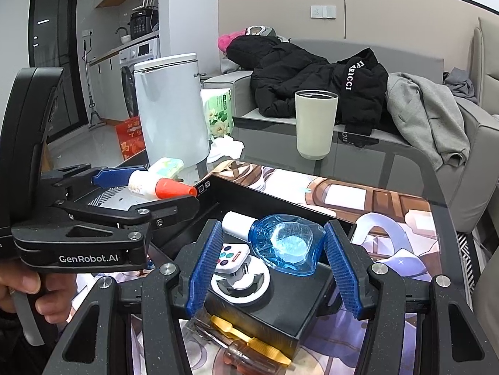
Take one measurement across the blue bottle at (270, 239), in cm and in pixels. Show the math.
True size ≈ 2.5 cm
Edge pixels: (263, 261), (279, 214)
Size in pixels = √((279 − 263)² + (261 − 214)²) = 50 px
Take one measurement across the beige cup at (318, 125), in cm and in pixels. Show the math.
True size ≈ 7.2 cm
Edge pixels: (296, 125), (333, 125)
Size in pixels = 333 − 296 = 37 px
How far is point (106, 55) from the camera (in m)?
1.694
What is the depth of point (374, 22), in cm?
108.7
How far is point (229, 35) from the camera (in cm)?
131.1
